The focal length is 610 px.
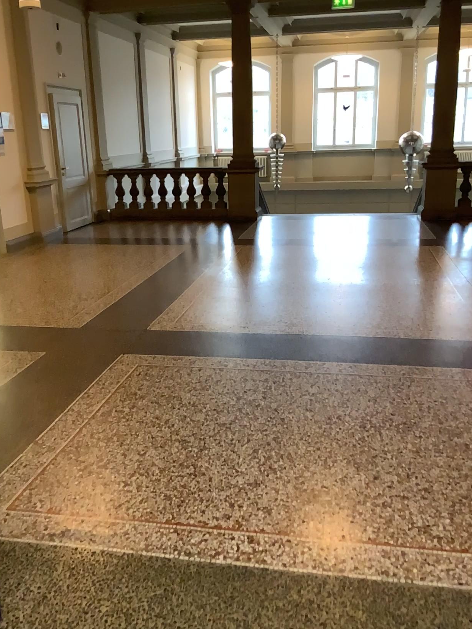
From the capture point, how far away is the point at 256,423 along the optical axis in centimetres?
322

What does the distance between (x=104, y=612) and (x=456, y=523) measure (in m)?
1.35

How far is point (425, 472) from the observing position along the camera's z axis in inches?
107

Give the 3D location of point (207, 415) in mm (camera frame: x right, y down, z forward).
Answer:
(-156, 550, 3326)

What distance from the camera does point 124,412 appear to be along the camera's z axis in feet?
11.1

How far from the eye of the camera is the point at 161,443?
9.93ft

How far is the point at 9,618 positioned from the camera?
6.35ft

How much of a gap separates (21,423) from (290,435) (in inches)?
57.1

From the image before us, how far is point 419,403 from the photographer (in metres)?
3.42

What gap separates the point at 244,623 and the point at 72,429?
5.24 feet

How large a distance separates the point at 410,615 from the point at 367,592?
0.15m

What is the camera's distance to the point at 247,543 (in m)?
2.28

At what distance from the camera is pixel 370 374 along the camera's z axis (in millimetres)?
3833

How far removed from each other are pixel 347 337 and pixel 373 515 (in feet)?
7.11

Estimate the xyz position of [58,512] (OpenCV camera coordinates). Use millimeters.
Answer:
(-728, 812, 2493)

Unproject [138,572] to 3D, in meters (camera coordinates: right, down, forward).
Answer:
(-0.34, 0.91, 2.15)

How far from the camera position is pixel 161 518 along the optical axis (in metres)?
2.44

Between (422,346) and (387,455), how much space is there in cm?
158
